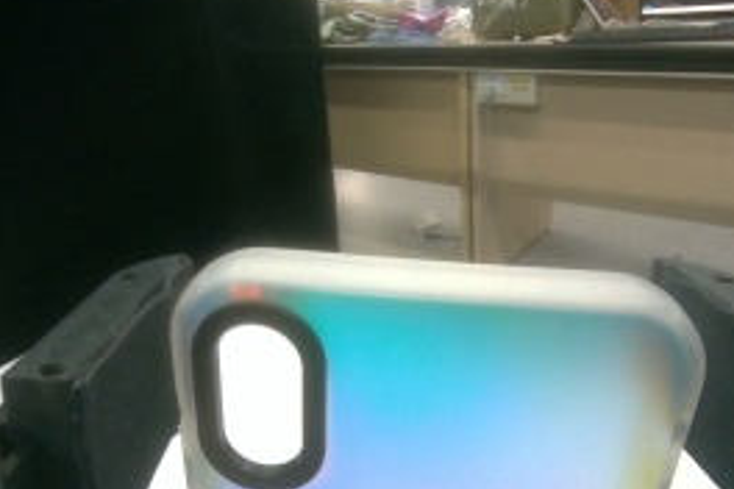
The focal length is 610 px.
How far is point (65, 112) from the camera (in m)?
1.232
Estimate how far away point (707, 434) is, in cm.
9.0
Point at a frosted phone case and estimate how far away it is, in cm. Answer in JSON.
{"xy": [501, 379], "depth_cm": 7.9}
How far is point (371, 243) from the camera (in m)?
2.322
